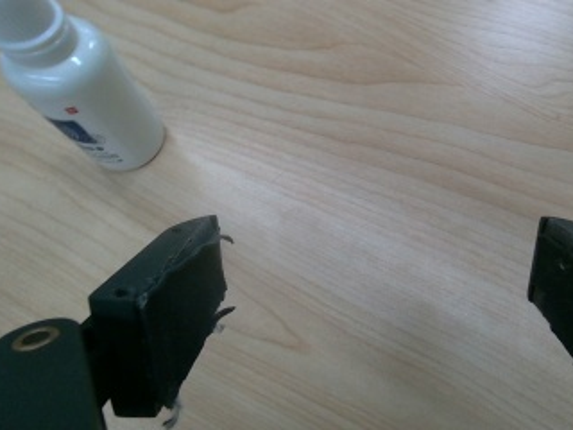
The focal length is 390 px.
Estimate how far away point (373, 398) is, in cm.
13.0
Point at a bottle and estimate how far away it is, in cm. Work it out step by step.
Pixel: (92, 99)
Opposite edges: (32, 107), (103, 36)
Size in the image = sqrt((103 - 32)^2 + (107 - 36)^2) = 100 px
Real size ≈ 3.0 cm
Distance from the camera = focal length * real size / size in the image = 390 * 3.0 / 100 = 11.7 cm
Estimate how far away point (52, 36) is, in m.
0.105
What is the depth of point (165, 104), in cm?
16.8
